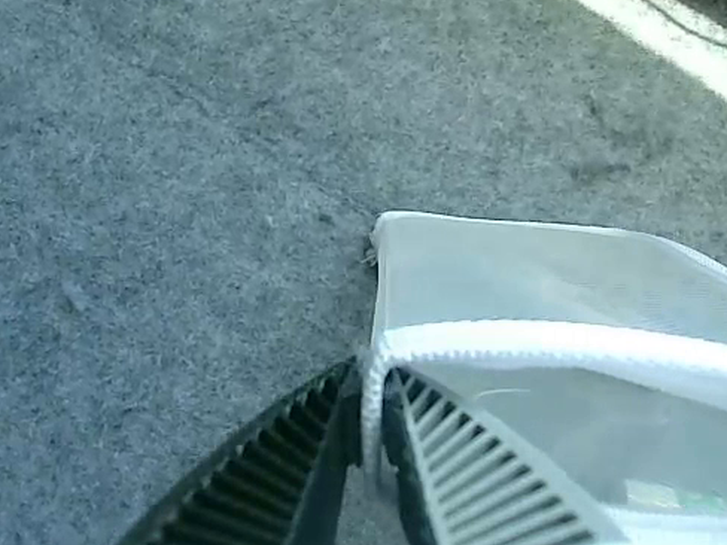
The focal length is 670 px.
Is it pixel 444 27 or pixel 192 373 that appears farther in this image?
pixel 444 27

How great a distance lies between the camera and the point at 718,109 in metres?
0.337

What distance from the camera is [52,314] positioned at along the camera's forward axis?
30.1 centimetres

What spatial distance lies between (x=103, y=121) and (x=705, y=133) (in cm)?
29.6

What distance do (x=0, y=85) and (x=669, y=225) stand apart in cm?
32.7

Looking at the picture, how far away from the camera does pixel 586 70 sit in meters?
0.341

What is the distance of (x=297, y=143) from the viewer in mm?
326

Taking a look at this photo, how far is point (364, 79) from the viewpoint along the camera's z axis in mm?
336

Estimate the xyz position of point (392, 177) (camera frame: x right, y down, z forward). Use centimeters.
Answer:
(1.4, -4.5, 32.2)

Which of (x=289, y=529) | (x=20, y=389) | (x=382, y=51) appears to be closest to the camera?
(x=289, y=529)

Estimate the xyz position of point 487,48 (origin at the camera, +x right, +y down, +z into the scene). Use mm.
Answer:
(64, -115, 343)

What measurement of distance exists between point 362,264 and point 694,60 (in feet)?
0.678

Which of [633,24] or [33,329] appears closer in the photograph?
[33,329]

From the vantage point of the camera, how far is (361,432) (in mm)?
127

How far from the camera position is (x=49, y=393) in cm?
29.2

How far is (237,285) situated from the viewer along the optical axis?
0.306 metres

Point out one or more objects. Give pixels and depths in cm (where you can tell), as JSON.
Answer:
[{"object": "pouch", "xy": [595, 301]}, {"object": "grey carpet", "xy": [116, 146], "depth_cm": 32.4}]
